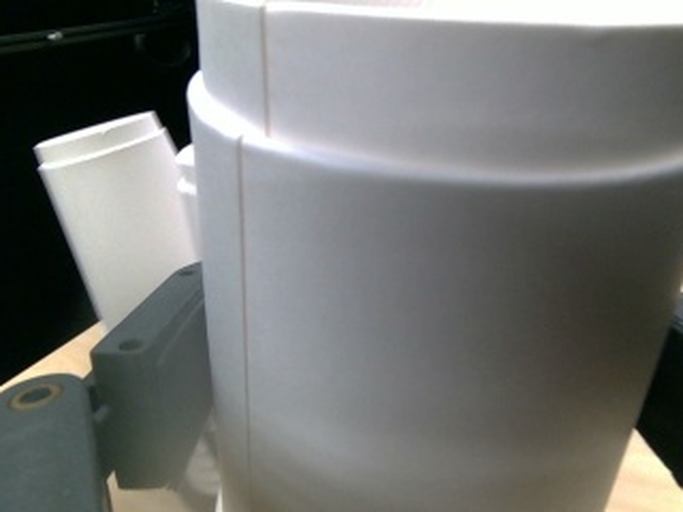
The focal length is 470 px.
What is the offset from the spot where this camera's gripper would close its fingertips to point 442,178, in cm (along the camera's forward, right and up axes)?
(-7.2, -0.6, 1.3)

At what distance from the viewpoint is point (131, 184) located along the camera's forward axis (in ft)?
0.78

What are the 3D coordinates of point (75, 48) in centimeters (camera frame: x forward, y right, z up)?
(129.9, -72.6, 57.1)

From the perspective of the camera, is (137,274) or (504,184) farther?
(137,274)

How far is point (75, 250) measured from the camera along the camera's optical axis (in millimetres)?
253

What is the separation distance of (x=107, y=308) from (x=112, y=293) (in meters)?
0.01

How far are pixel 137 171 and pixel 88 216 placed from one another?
33 millimetres

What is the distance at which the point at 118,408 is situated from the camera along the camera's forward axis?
6.5cm

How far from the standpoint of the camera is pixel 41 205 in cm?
128.0

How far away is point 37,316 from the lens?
4.238 ft

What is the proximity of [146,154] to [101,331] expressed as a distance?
420 millimetres

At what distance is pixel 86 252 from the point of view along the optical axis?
0.813ft

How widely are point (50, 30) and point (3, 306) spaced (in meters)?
0.73

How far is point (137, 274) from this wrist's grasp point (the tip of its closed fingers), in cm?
18.2

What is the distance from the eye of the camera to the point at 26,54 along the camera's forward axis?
1.21 meters

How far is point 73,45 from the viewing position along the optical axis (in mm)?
1295

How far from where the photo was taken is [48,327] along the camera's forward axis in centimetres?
131.6

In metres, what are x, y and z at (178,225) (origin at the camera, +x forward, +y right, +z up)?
(0.255, -0.088, 0.017)

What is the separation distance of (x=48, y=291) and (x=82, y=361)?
36.82 inches

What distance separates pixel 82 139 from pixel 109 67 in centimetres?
136.6

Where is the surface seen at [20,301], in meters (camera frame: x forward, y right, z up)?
(1.251, -0.840, -0.120)

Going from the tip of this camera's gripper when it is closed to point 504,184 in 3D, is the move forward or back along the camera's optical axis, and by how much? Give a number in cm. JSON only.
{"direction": "back", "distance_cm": 7.3}

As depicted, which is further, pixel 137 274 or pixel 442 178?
pixel 137 274
